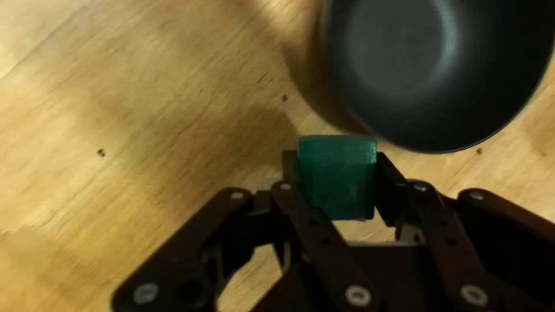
1. Does the surface at <319, 76> or the green block @ <336, 173> sit farther from the camera?
The surface at <319, 76>.
2. camera to the bowl @ <399, 47> distance pls
22.4 cm.
3. Kindly provide the distance between the bowl @ <399, 47> and the green block @ <336, 173>.
13.1 cm.
4. In terms of distance from the camera, does the surface at <341, 168> exceed the surface at <450, 52>?
No.
5. Need to know how much deeper the surface at <157, 173> is than the surface at <347, 202>.
7.3 cm.
